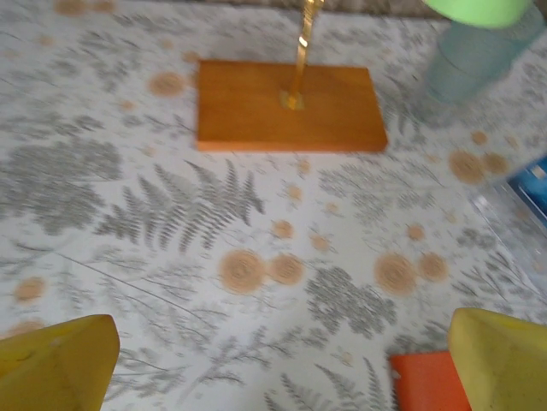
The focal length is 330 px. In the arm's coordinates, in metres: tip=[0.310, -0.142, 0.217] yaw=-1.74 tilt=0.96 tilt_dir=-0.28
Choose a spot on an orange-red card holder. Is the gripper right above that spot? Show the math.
Orange-red card holder: pixel (430, 381)
Going straight down, the gripper lands at: (243, 367)
Gap right in the picture: about 0.150 m
Gap up in the picture: about -0.012 m
Picture right, in the arm's axes = (cos(yaw), sin(yaw)) = (cos(-1.74), sin(-1.74)) = (-0.168, -0.986)
Picture up, in the arm's axes = (-sin(yaw), cos(yaw)) = (0.986, -0.168)
Move = gap right * picture right + gap up * picture up = 0.150 * (-0.168, -0.986) + (-0.012) * (0.986, -0.168) = (-0.037, -0.146) m
Goal = tip + move = (0.310, -0.142) + (-0.037, -0.146) = (0.273, -0.288) m
Distance to move = sqrt((-0.037)^2 + (-0.146)^2) = 0.151 m
Lined up (within 0.02 m)? 0.151 >= 0.02, so no
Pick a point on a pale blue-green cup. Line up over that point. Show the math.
Pale blue-green cup: pixel (479, 56)
Going straight down, the gripper lands at: (243, 367)
Gap right in the picture: about 0.209 m
Gap up in the picture: about 0.264 m
Picture right, in the arm's axes = (cos(yaw), sin(yaw)) = (cos(-1.74), sin(-1.74)) = (-0.168, -0.986)
Picture up, in the arm's axes = (-sin(yaw), cos(yaw)) = (0.986, -0.168)
Move = gap right * picture right + gap up * picture up = 0.209 * (-0.168, -0.986) + 0.264 * (0.986, -0.168) = (0.225, -0.250) m
Goal = tip + move = (0.310, -0.142) + (0.225, -0.250) = (0.535, -0.392) m
Distance to move = sqrt(0.225^2 + (-0.250)^2) = 0.336 m
Already lined up (within 0.02 m)? 0.336 >= 0.02, so no
